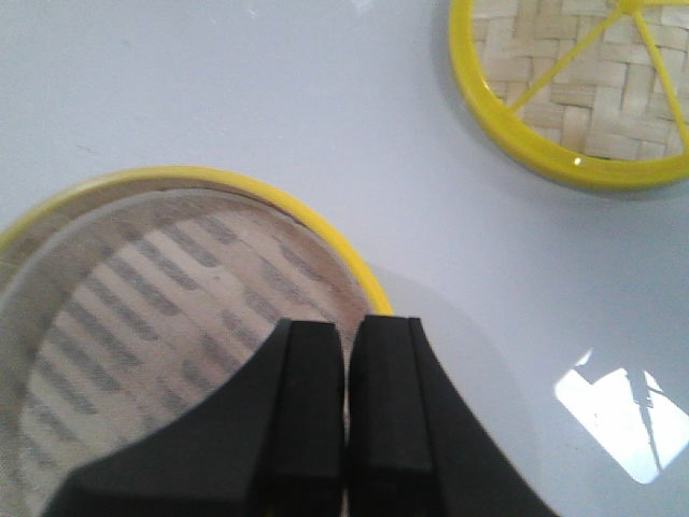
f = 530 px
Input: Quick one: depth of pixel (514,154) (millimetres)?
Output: 352
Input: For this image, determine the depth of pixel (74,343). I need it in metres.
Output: 0.264
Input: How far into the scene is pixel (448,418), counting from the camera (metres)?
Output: 0.081
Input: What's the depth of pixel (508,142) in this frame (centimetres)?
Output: 34.7
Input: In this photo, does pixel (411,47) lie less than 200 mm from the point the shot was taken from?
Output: no
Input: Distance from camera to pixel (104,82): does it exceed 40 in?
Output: no
